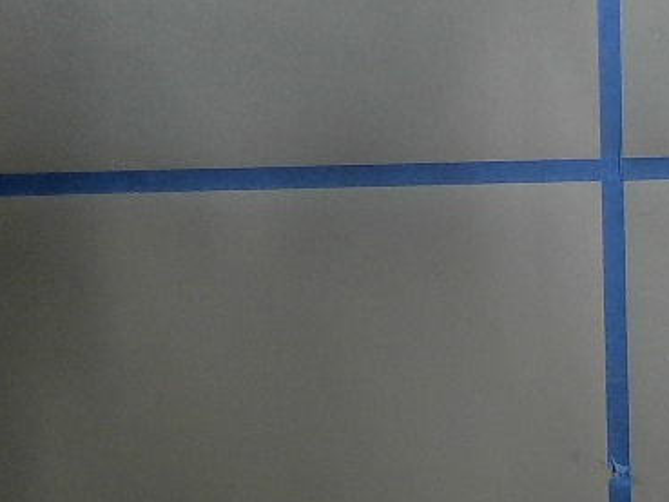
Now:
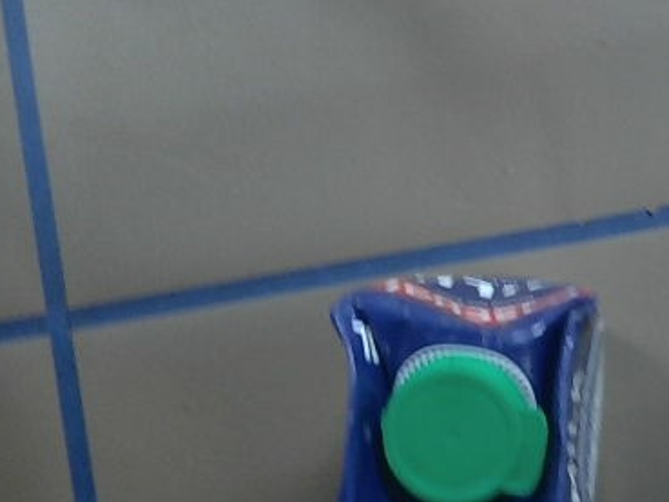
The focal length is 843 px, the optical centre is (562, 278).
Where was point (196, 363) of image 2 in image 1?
out of view
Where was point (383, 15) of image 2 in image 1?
out of view
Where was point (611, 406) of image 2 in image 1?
out of view
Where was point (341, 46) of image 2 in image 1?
out of view
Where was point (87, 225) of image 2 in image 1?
[653, 77]
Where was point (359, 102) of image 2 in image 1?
out of view
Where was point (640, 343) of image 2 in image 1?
out of view
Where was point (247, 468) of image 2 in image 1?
out of view
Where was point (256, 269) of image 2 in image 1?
out of view
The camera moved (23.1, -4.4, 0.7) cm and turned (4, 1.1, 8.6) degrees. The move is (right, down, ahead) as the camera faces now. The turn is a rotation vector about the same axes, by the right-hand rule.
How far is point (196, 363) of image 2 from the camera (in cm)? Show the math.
Same point in image 1: out of view, so can't triangulate
Depth: about 37.1 cm
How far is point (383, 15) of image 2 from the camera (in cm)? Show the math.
Same point in image 1: out of view, so can't triangulate
Depth: about 37.9 cm
